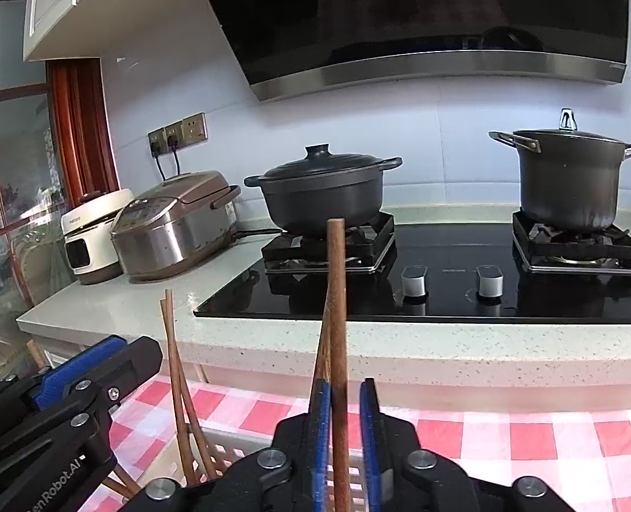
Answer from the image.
The distance from the camera to point (57, 218) minus the distance to point (332, 151) comes out to 277 mm.
From the viewpoint of this photo, point (318, 331) is 439 mm away.
Measured from the camera, point (294, 436) is 85 mm away.
